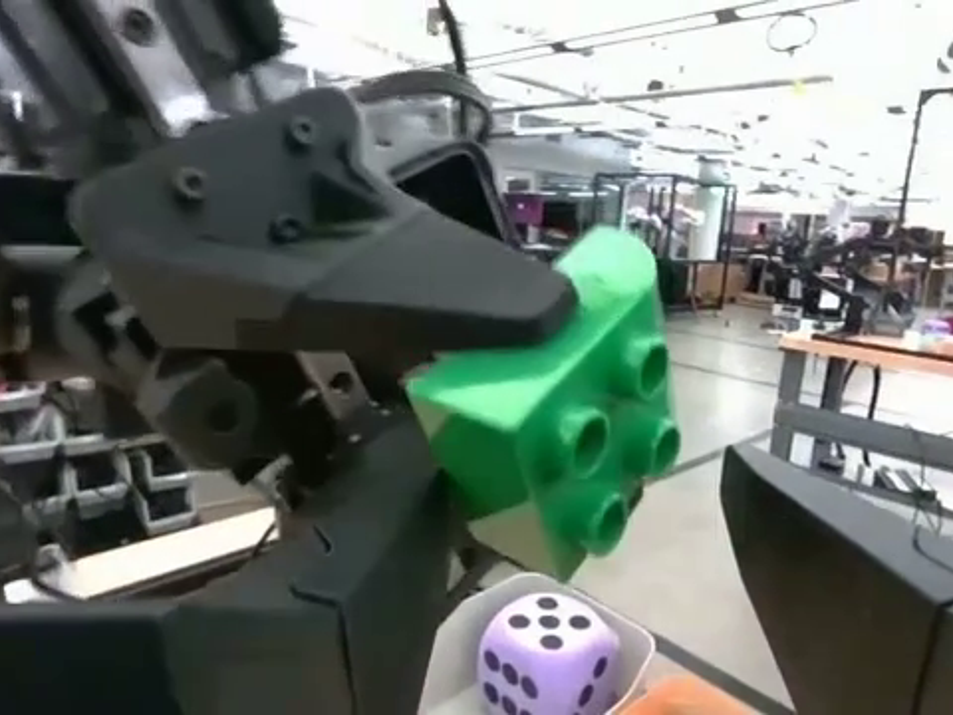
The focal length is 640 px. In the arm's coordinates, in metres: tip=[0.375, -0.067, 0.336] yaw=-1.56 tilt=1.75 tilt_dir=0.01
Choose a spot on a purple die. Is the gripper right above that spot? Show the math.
Purple die: at (541, 652)
Where the gripper would land: (588, 469)
Gap right in the picture ≈ 0.003 m
Gap up in the picture ≈ 0.305 m, after correcting for the viewing angle (in raw pixels, the point is below the landing spot)
Picture right, in the arm's axes = (cos(yaw), sin(yaw)) = (cos(-1.56), sin(-1.56)) = (0.011, -1.000)
Picture up, in the arm's axes = (-sin(yaw), cos(yaw)) = (1.000, 0.011)
Move = gap right * picture right + gap up * picture up = 0.003 * (0.011, -1.000) + 0.305 * (1.000, 0.011) = (0.305, 0.000) m
Goal = tip + move = (0.375, -0.067) + (0.305, 0.000) = (0.680, -0.067) m
Distance to move = sqrt(0.305^2 + 0.000^2) = 0.305 m
Lined up (within 0.02 m)? 0.305 >= 0.02, so no
